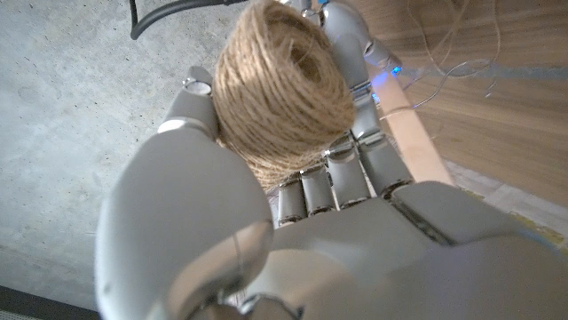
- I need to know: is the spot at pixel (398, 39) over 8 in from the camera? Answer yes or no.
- Yes.
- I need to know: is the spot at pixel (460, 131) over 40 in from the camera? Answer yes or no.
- No.
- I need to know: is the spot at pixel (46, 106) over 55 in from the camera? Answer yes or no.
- No.
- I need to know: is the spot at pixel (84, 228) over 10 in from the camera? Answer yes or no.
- Yes.
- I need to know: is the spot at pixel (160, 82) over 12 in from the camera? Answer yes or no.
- Yes.
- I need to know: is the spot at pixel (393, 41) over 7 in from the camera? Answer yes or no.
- Yes.
